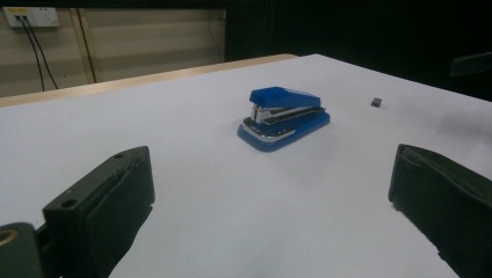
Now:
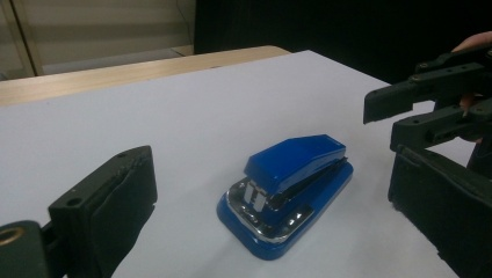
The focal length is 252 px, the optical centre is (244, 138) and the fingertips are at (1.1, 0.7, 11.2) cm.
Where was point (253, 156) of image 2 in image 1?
[253, 91]
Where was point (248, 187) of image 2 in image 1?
[253, 111]
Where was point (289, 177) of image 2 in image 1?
[273, 99]
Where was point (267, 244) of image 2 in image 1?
[263, 142]
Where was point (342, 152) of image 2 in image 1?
[318, 101]
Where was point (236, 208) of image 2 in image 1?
[247, 127]
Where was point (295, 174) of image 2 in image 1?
[277, 99]
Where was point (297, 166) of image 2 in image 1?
[278, 95]
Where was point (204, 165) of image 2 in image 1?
[230, 115]
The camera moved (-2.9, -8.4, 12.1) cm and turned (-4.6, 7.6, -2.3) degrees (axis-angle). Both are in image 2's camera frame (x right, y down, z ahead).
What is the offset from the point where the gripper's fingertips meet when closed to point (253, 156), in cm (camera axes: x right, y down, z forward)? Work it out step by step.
Match in image 1: (253, 91)
Lens distortion: small
With the camera's turn undone = (253, 91) rotated by (4.6, -7.6, 2.3) degrees = (222, 69)
Disparity in y = 69 - 156 = -87 px
Pixels from centre = 69 - 138 = -69 px
Depth = (focal length * move down - pixels from centre * move ahead) / disparity = (252 * (-8.4) - (-69) * 12.1) / (-87) = (-2116.8 - (-834.9)) / (-87) = -1281.9 / (-87) = 14.7 cm
Right of the camera = (x - centre x) * depth / focal length = (253 - 244) * 14.7 / 252 = 0.5 cm
Down from the camera = (y - centre y) * depth / focal length = (156 - 138) * 14.7 / 252 = 1.0 cm
From the fingertips = (right, down, depth) - fingertips = (0.5, 1.0, 14.7) - (1.1, 0.7, 11.2) = (-0.6, 0.3, 3.5) cm
Between the fingers? no
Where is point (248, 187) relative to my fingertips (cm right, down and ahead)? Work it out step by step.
Match in image 1: (253, 111)
Lens distortion: small
With the camera's turn undone = (253, 111) rotated by (4.6, -7.6, 2.3) degrees = (221, 90)
Disparity in y = 90 - 187 = -97 px
Pixels from centre = 90 - 138 = -48 px
Depth = (focal length * move down - pixels from centre * move ahead) / disparity = (252 * (-8.4) - (-48) * 12.1) / (-97) = (-2116.8 - (-580.8)) / (-97) = -1536 / (-97) = 15.8 cm
Right of the camera = (x - centre x) * depth / focal length = (248 - 244) * 15.8 / 252 = 0.3 cm
Down from the camera = (y - centre y) * depth / focal length = (187 - 138) * 15.8 / 252 = 3.1 cm
From the fingertips = (right, down, depth) - fingertips = (0.3, 3.1, 15.8) - (1.1, 0.7, 11.2) = (-0.8, 2.4, 4.6) cm
Between the fingers? no
